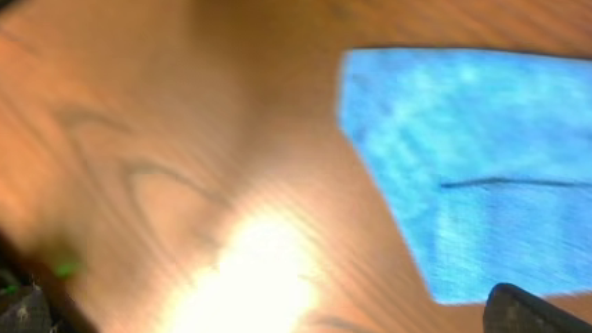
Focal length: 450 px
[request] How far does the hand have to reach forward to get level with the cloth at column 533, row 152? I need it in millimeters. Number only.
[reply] 203
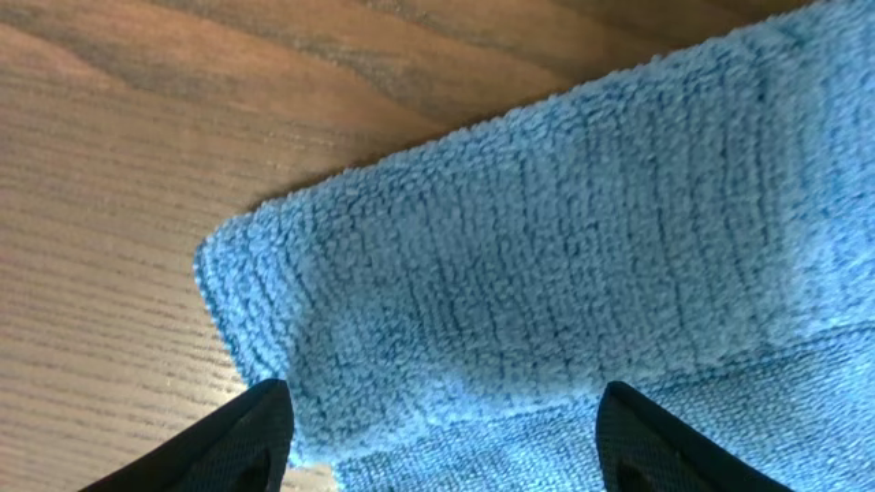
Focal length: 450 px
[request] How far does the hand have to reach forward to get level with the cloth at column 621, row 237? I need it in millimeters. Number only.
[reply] 20
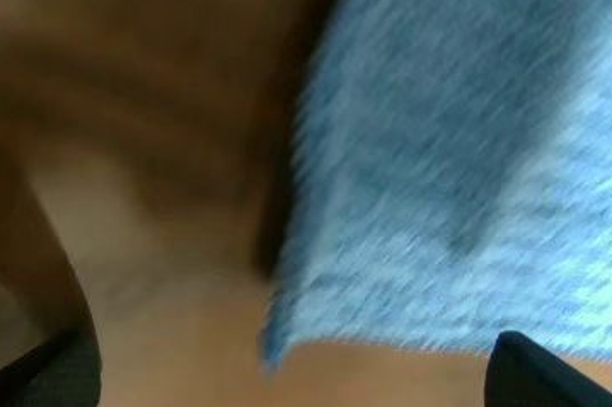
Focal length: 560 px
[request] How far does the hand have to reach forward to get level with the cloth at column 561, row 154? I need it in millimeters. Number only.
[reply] 31
